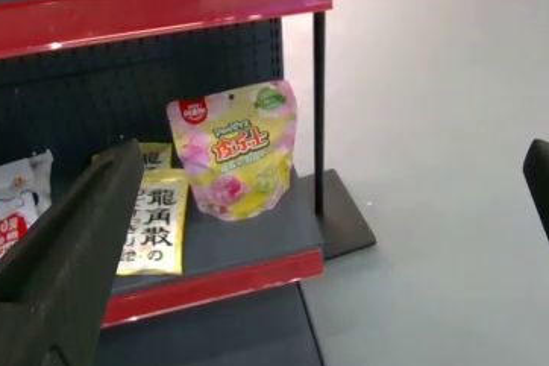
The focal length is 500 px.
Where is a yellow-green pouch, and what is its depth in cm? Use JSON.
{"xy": [238, 152], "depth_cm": 68.8}
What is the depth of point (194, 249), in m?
0.720
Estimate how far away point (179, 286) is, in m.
0.688
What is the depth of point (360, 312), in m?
1.231
